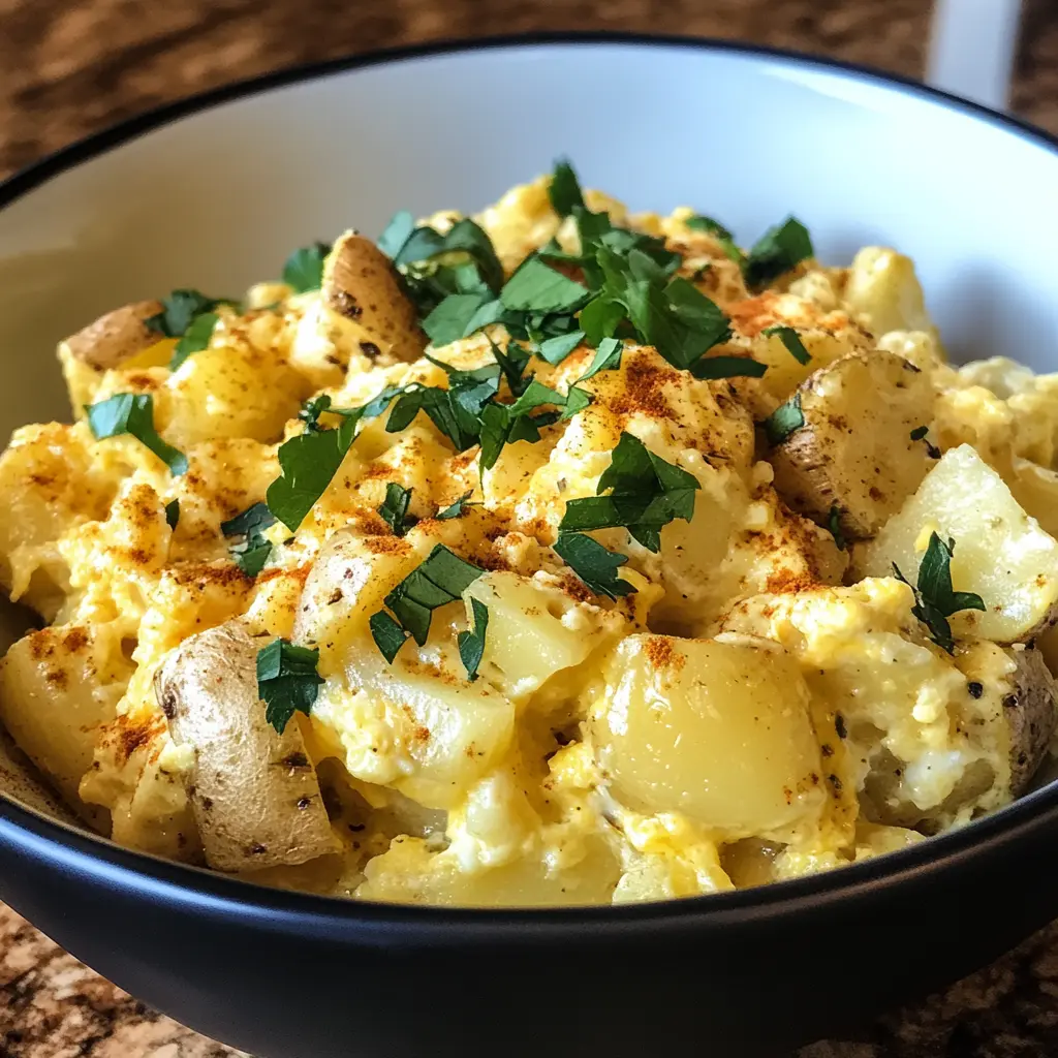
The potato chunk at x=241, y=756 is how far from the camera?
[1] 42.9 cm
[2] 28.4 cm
2
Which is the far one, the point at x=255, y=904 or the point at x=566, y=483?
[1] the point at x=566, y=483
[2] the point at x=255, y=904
1
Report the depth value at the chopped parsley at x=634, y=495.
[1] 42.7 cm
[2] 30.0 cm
2
